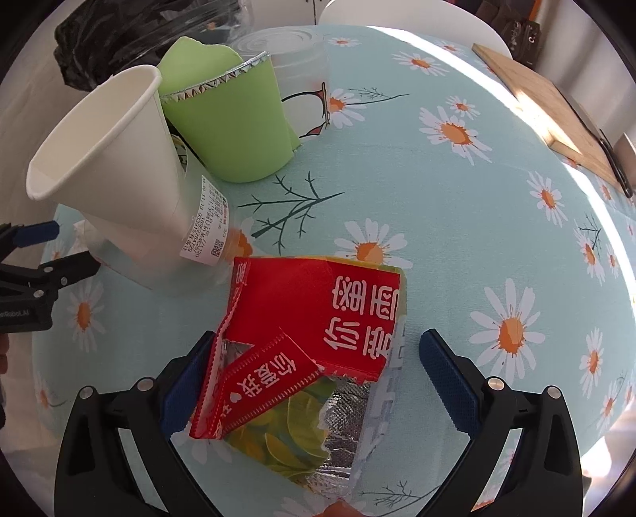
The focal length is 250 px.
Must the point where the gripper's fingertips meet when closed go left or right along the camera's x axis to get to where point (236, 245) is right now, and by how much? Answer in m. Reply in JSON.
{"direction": "left", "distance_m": 0.046}

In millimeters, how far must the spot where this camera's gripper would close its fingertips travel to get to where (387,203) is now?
83

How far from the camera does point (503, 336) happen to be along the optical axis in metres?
0.107

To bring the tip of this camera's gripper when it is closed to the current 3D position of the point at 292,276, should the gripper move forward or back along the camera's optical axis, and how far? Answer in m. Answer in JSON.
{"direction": "back", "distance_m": 0.037}

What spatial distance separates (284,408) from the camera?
0.270 ft

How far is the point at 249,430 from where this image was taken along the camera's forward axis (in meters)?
0.081

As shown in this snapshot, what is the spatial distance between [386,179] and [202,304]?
0.130 m

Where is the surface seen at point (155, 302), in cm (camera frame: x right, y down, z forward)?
(-9.8, 2.3, 12.4)

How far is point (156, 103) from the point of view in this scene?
0.049m

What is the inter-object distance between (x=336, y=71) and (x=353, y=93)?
0.047 meters

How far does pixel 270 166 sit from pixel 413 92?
16.0cm

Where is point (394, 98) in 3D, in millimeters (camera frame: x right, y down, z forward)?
(66, -143, 167)

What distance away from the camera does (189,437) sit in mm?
99

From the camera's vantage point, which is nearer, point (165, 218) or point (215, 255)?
point (165, 218)

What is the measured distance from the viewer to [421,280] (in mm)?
121

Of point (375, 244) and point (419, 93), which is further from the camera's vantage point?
point (419, 93)

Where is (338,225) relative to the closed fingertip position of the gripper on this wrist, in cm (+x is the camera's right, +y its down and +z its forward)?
(1.0, -5.8, 0.3)

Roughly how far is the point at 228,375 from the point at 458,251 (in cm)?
13.3

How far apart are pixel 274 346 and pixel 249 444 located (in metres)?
0.047

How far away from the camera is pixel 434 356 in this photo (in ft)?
0.300

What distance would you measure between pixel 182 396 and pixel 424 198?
15.8cm

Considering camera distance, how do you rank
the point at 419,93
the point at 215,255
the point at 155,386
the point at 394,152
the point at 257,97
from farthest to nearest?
the point at 419,93 > the point at 394,152 > the point at 215,255 > the point at 257,97 > the point at 155,386

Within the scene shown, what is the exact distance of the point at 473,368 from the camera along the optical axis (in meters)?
0.072

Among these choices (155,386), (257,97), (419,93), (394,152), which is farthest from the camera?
(419,93)

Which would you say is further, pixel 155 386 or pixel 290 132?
pixel 290 132

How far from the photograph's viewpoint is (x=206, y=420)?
3.04 inches

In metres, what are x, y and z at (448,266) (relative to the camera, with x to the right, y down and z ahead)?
(0.073, 0.001, 0.122)
